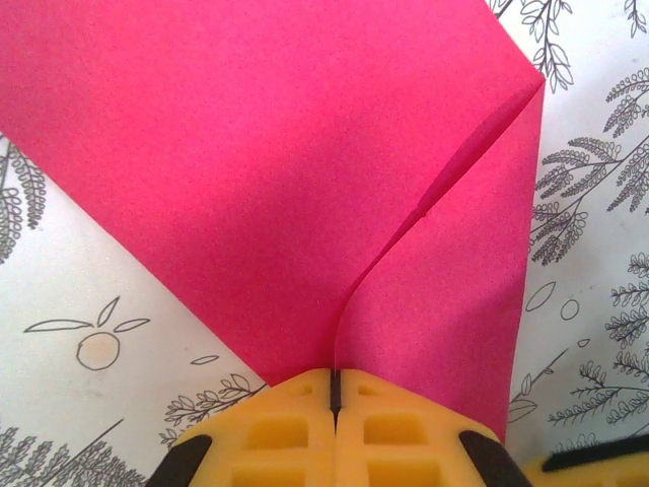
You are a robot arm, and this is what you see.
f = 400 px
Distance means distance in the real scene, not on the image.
spatial distance pixel (x=230, y=425) to pixel (x=326, y=422): 16 millimetres
measured distance pixel (x=214, y=38) to pixel (x=346, y=48): 27 millimetres
3D distance between pixel (x=346, y=418) and pixel (x=594, y=184): 93 millimetres
pixel (x=230, y=425) distance from viewpoint: 66 millimetres
